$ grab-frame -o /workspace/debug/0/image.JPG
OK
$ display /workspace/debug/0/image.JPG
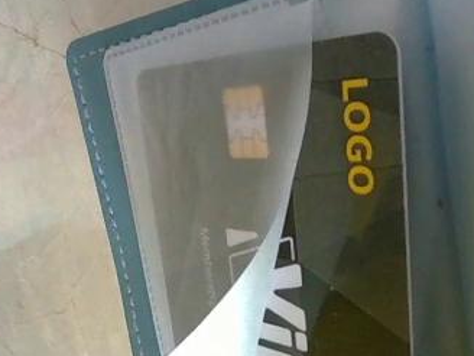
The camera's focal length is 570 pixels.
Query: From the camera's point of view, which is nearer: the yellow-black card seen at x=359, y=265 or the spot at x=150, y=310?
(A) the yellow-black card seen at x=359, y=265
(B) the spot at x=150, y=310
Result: A
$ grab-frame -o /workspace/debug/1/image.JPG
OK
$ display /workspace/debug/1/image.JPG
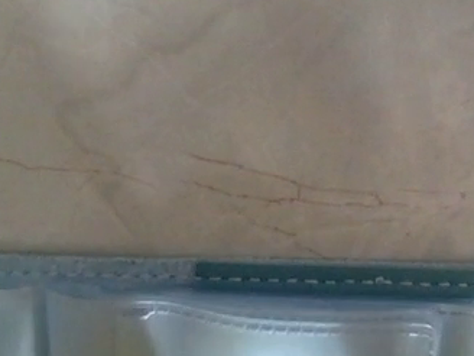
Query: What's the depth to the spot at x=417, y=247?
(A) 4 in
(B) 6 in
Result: A
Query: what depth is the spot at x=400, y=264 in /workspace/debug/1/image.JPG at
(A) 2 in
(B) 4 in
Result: B
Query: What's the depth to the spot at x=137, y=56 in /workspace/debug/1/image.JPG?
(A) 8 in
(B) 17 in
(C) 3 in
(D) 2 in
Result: C
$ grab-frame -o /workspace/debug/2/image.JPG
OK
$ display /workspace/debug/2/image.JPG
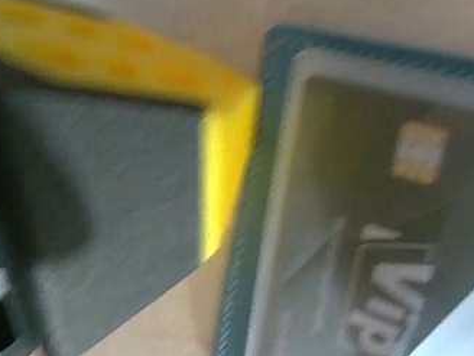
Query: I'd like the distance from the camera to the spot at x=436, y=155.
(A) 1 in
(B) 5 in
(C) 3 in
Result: B
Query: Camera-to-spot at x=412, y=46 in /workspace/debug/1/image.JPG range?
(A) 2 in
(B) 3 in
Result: B
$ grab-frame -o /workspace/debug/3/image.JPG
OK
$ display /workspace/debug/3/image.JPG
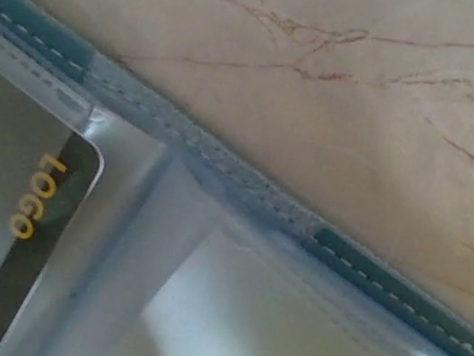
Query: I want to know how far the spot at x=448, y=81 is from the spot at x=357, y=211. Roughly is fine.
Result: 1 in
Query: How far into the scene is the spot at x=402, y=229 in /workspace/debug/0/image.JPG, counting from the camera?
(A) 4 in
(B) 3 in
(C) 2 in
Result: B
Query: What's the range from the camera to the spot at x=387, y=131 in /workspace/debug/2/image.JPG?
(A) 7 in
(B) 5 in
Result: B
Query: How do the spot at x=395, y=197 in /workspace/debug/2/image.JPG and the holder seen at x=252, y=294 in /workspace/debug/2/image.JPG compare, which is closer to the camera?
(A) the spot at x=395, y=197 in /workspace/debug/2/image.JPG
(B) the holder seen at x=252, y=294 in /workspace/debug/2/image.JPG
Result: A
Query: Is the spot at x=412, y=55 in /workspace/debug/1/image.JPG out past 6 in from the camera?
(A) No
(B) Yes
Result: A
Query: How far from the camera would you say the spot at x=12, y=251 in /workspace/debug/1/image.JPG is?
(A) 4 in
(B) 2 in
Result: A
